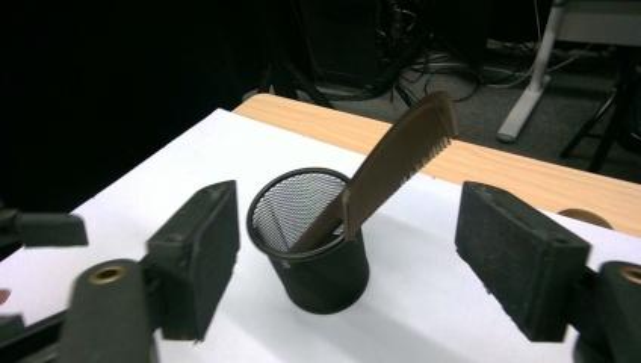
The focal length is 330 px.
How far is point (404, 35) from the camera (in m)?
1.76
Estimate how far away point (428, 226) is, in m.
0.33
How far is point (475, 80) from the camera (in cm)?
162.3
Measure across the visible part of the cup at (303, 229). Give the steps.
True size: about 12.7 cm
Opposite edges: (289, 173), (326, 313)
Size in pixels = sqrt((326 - 289)^2 + (313 - 173)^2) = 145 px
